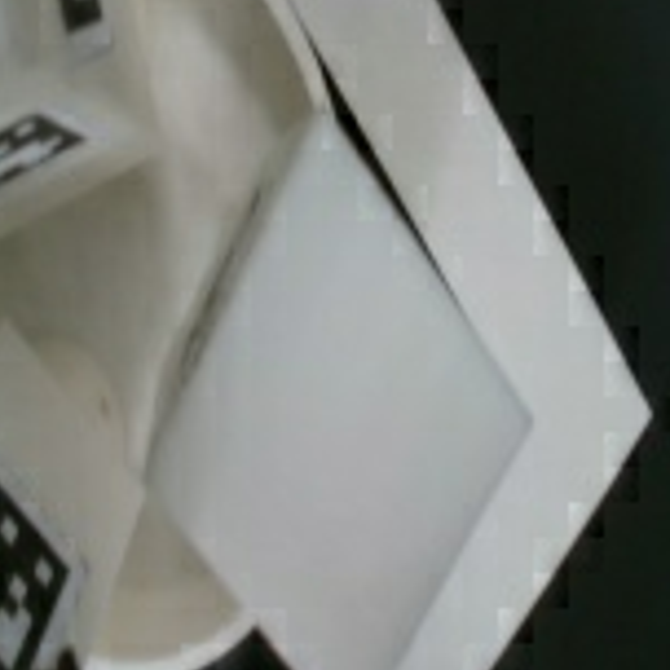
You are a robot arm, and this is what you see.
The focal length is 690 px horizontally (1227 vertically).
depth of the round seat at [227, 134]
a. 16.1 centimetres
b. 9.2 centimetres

a. 16.1 centimetres

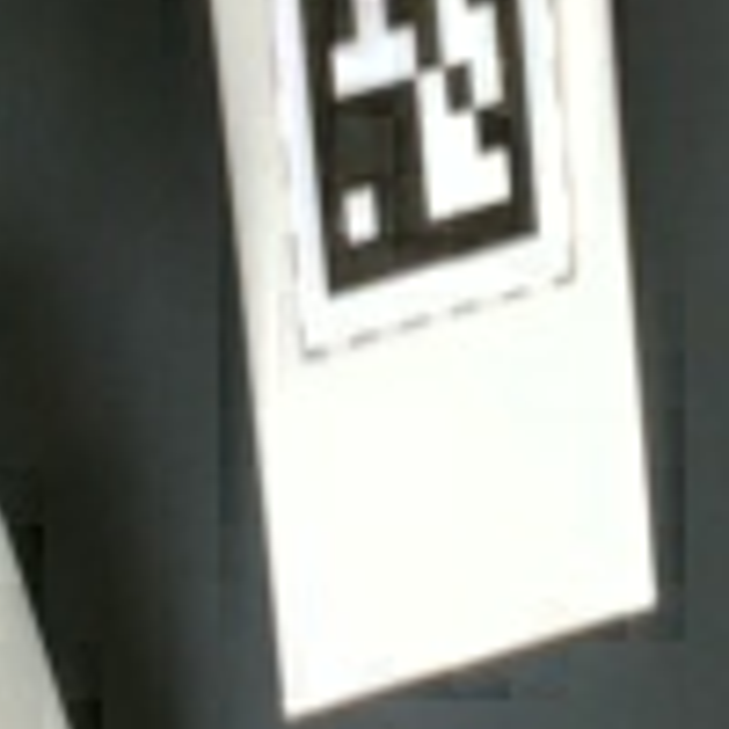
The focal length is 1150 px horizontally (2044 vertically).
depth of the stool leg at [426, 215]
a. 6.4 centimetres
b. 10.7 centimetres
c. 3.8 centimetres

b. 10.7 centimetres

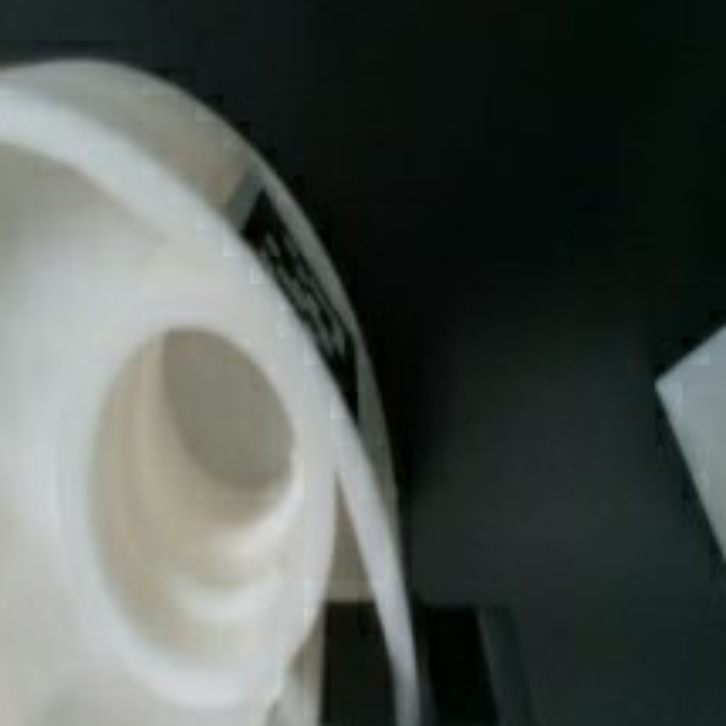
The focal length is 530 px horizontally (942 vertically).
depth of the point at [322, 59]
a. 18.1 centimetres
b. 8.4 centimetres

b. 8.4 centimetres

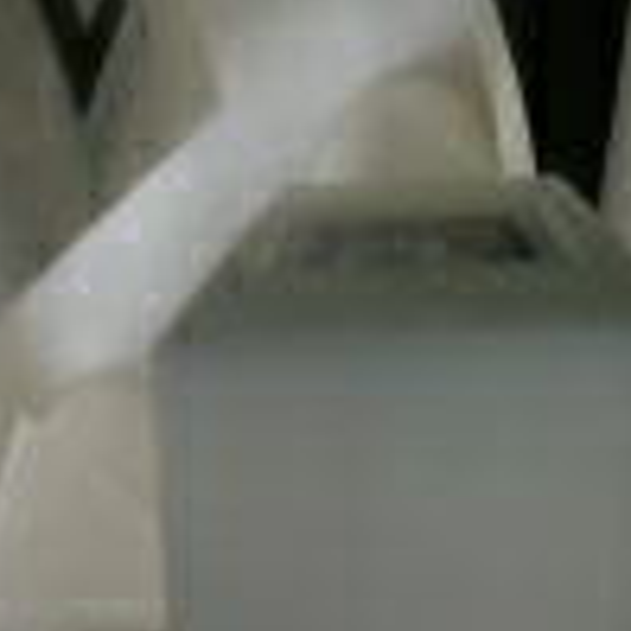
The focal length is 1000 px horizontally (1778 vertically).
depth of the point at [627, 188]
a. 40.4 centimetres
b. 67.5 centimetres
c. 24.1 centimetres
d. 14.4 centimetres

d. 14.4 centimetres

